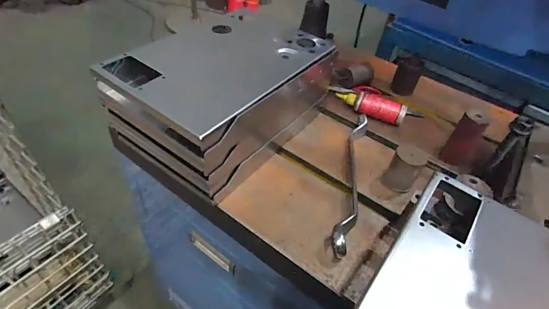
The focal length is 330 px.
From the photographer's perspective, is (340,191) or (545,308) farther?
(340,191)

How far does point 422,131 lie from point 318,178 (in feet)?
0.801

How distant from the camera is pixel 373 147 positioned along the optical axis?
0.574 metres

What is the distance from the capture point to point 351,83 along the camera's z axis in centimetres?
70.0

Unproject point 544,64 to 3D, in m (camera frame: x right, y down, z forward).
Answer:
(0.836, -0.278, 1.030)

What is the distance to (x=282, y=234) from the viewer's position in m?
0.452

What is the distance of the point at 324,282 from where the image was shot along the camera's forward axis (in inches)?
15.90

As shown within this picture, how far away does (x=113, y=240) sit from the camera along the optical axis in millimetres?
1287

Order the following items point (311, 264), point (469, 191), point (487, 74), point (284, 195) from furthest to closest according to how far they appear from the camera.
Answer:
1. point (487, 74)
2. point (284, 195)
3. point (311, 264)
4. point (469, 191)

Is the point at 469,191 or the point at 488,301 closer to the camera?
the point at 488,301

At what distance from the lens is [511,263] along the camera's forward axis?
12.18 inches

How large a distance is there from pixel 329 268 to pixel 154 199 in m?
0.707

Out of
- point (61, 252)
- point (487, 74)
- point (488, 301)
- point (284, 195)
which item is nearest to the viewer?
point (488, 301)

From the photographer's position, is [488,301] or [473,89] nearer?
[488,301]

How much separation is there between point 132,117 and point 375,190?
14.53 inches

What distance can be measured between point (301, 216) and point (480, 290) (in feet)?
0.770

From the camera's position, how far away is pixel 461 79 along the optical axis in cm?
122.8

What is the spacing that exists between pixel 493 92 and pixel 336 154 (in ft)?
2.917

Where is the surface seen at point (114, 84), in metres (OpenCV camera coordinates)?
(-0.209, -0.091, 0.434)

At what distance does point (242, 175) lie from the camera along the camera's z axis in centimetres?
50.7

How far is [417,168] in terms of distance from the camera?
496 millimetres

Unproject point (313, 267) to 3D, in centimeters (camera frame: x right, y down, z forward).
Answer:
(4.9, 14.3, 41.9)

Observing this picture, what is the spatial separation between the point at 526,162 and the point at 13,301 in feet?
3.522
